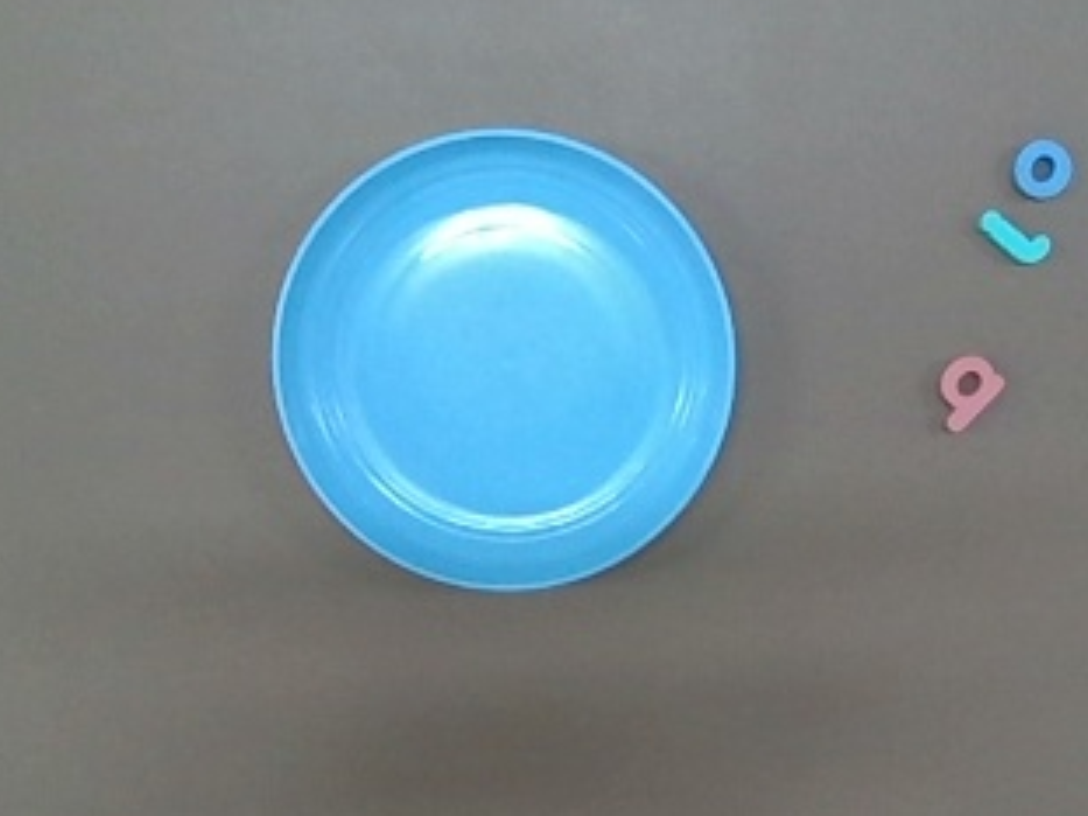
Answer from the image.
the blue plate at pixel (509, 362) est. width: 200 millimetres
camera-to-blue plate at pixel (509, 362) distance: 600 millimetres
